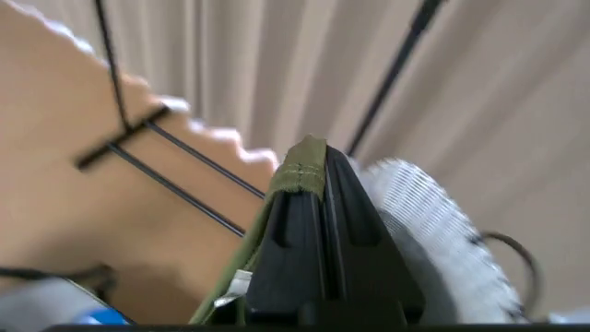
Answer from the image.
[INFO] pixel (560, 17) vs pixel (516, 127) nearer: pixel (560, 17)
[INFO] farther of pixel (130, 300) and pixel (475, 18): pixel (130, 300)
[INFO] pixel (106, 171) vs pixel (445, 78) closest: pixel (445, 78)
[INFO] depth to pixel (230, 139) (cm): 111
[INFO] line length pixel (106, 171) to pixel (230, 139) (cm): 41
